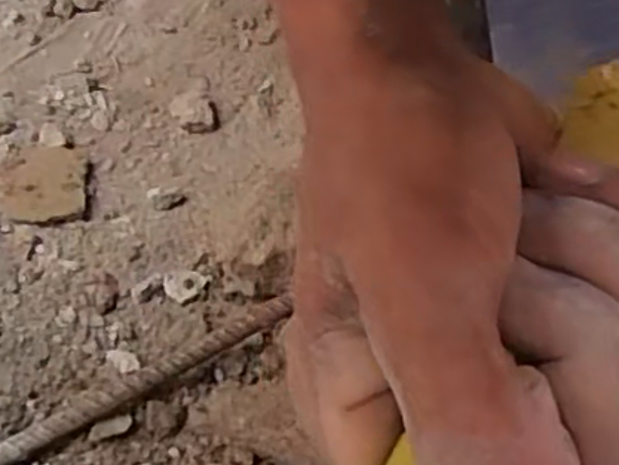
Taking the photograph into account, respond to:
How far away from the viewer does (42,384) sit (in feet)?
1.026

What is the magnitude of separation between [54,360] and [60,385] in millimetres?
10

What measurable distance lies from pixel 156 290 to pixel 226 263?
1.26 inches

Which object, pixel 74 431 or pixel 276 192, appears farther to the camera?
pixel 276 192

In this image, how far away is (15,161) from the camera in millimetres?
370

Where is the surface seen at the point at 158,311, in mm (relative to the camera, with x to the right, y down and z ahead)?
(-59, 30, 343)

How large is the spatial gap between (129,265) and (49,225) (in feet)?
0.123

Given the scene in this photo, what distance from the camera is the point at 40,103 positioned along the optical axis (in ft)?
1.289

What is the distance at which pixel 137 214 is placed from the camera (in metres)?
0.368

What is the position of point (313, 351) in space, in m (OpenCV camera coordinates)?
(0.001, 0.025, 0.188)

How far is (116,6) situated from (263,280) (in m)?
0.189

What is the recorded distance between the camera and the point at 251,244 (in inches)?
13.11

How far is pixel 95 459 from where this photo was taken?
0.299 m

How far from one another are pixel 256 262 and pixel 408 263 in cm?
16.8

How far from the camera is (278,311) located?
0.331 metres

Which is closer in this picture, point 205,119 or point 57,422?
point 57,422

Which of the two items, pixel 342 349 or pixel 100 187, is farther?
pixel 100 187

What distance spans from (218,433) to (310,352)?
0.129m

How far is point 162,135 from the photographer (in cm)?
39.7

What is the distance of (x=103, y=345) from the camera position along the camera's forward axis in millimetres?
329

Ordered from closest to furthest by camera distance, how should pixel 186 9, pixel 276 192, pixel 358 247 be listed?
pixel 358 247, pixel 276 192, pixel 186 9

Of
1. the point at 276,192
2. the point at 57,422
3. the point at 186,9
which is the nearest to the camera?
the point at 57,422

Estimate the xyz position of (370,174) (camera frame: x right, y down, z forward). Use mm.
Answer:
(12, -12, 183)
